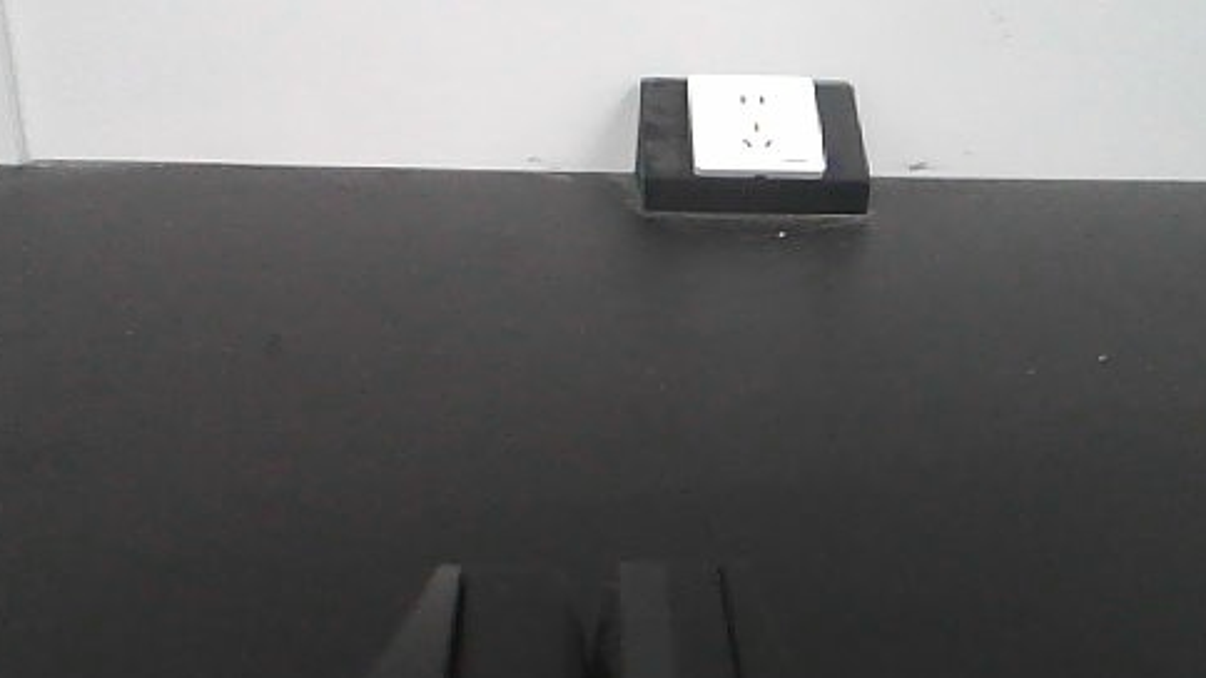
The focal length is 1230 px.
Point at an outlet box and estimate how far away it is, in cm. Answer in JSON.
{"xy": [756, 120], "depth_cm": 80.5}
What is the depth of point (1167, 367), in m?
0.60
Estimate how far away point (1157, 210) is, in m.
0.81
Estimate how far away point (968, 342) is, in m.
0.62
